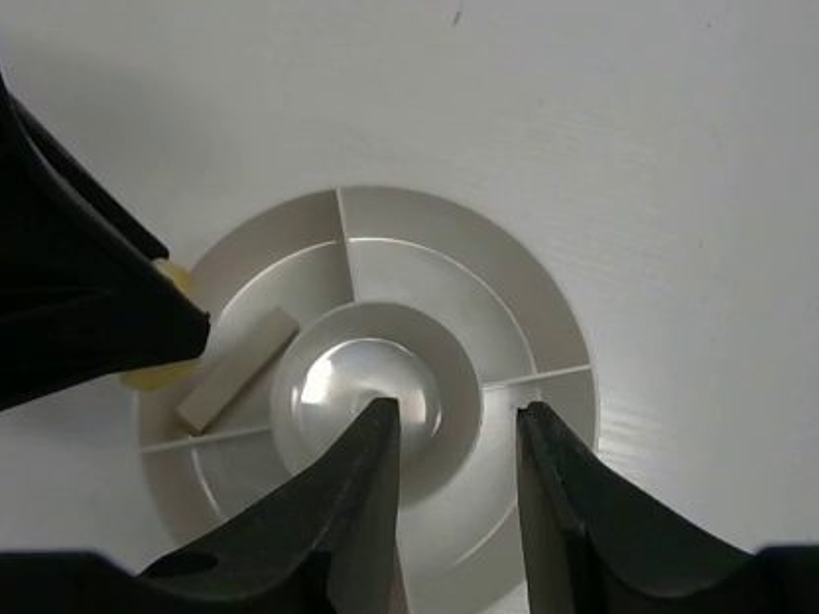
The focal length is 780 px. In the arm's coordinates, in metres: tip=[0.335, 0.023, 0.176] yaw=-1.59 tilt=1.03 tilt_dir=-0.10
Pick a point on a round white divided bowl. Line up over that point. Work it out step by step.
Round white divided bowl: pixel (453, 349)
Going straight down, the gripper lands at: (421, 425)
Error right in the image ~ 0.009 m
Error up in the image ~ 0.022 m
Image right, in the arm's axes = (cos(yaw), sin(yaw)) = (cos(-1.59), sin(-1.59)) = (-0.019, -1.000)
Image up, in the arm's axes = (-sin(yaw), cos(yaw)) = (1.000, -0.019)
Move = error right * image right + error up * image up = 0.009 * (-0.019, -1.000) + 0.022 * (1.000, -0.019) = (0.022, -0.009) m
Target = tip + move = (0.335, 0.023) + (0.022, -0.009) = (0.357, 0.014) m
Distance to move = sqrt(0.022**2 + (-0.009)**2) = 0.024 m
Lined up to begin with (within 0.02 m)? 0.024 >= 0.02, so no
